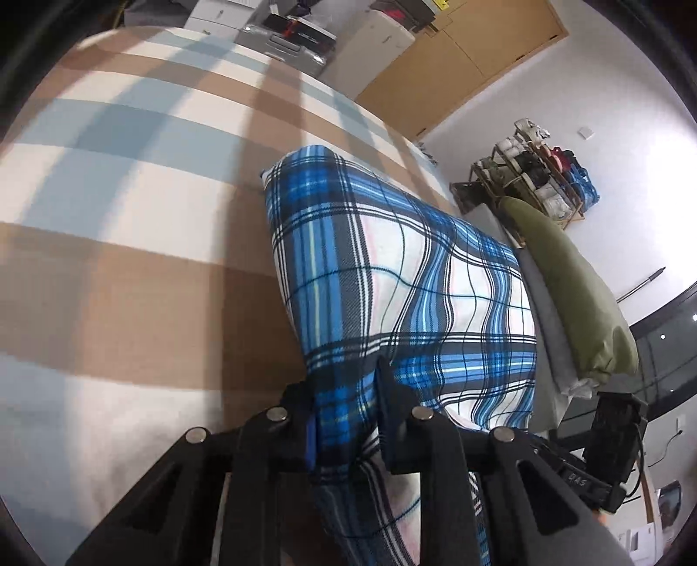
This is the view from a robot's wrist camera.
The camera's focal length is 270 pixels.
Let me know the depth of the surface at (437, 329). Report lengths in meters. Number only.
0.152

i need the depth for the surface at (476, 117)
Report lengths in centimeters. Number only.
169.9

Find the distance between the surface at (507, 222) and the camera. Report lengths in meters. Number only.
0.455

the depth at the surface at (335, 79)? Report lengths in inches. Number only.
44.7

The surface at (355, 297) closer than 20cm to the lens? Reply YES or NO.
YES

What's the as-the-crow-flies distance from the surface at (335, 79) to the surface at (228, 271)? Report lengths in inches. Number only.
60.9

